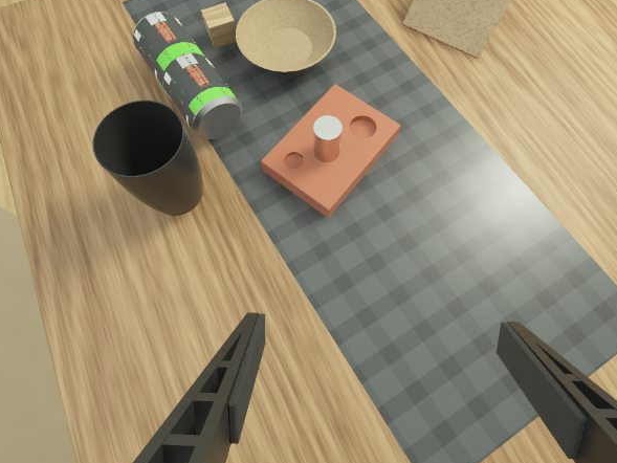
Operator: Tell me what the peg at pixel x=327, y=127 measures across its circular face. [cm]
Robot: ~2.5cm
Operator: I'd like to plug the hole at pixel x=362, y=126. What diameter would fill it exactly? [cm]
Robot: ~2.7cm
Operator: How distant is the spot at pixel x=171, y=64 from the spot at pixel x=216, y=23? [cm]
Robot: ~8.5cm
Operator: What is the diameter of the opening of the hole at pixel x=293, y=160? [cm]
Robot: ~1.8cm
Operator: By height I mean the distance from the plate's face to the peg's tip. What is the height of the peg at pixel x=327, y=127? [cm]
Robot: ~3.8cm
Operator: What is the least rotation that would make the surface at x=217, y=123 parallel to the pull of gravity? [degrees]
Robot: ~0°
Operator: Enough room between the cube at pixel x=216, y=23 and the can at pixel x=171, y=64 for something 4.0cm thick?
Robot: Nope
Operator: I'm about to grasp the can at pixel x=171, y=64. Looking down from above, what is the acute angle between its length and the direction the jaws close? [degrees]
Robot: ~53°
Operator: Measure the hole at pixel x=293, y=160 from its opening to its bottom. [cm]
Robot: ~0.5cm
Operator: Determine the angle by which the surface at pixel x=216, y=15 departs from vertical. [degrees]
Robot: ~90°
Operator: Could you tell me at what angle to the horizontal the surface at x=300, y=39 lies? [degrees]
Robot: ~0°
